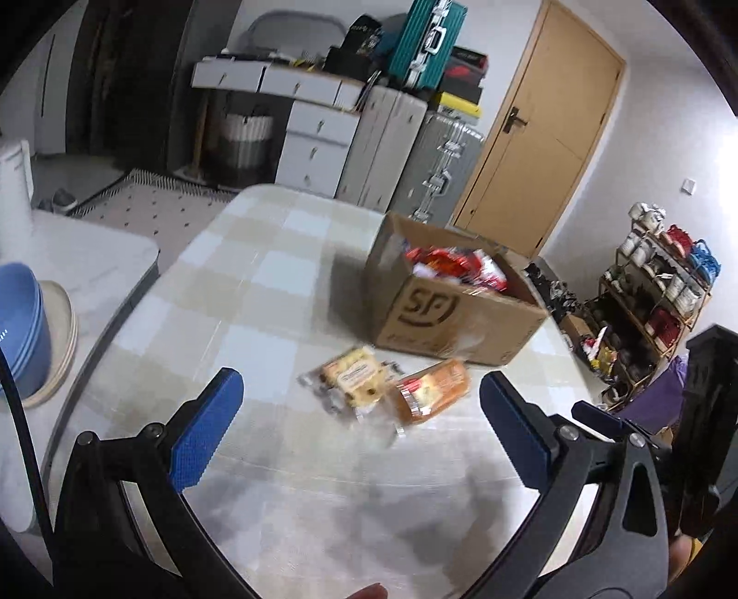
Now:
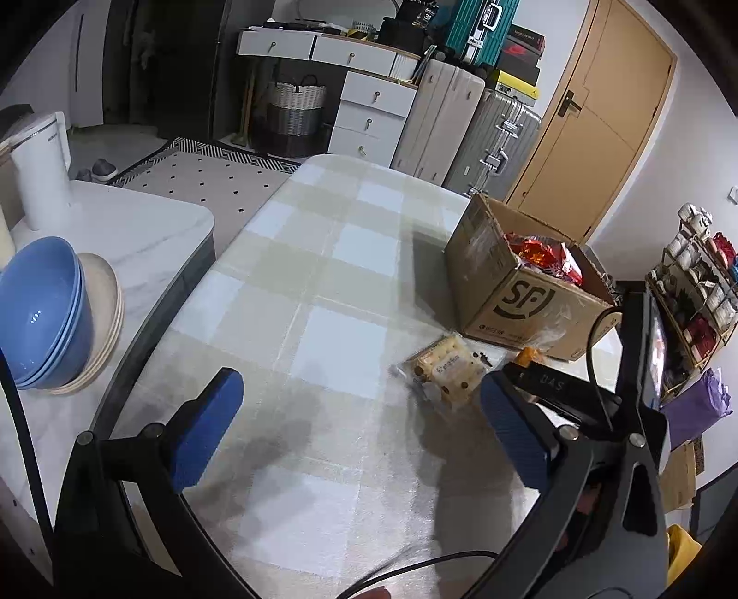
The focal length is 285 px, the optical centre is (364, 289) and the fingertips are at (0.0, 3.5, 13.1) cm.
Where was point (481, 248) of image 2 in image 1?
[387, 263]
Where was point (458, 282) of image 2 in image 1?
[371, 297]
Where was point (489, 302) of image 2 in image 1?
[392, 311]
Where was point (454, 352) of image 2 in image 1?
[361, 361]
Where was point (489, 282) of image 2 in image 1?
[391, 293]
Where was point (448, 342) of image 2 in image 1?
[356, 353]
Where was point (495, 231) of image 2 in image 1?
[398, 245]
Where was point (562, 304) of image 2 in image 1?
[472, 309]
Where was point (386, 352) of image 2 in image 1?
[296, 363]
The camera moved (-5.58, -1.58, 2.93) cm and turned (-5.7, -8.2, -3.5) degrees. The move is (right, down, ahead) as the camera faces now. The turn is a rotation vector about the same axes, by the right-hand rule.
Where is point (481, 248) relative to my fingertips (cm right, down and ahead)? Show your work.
In image 1: (387, 263)
Lens distortion: too large to triangulate
Estimated depth ~ 31.7 cm
Right of the camera ~ 14.1 cm
Down from the camera ~ -4.9 cm
From the fingertips = (right, down, depth) - fingertips = (14.1, -4.9, 31.7) - (0.0, 3.5, 13.1) = (14.1, -8.4, 18.6) cm
Between the fingers? no
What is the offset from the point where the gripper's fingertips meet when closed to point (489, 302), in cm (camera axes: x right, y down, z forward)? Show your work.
In image 1: (392, 311)
Lens distortion: too large to triangulate
Estimated depth ~ 27.6 cm
Right of the camera ~ 13.1 cm
Down from the camera ~ 1.3 cm
From the fingertips = (right, down, depth) - fingertips = (13.1, 1.3, 27.6) - (0.0, 3.5, 13.1) = (13.1, -2.2, 14.5) cm
Between the fingers? no
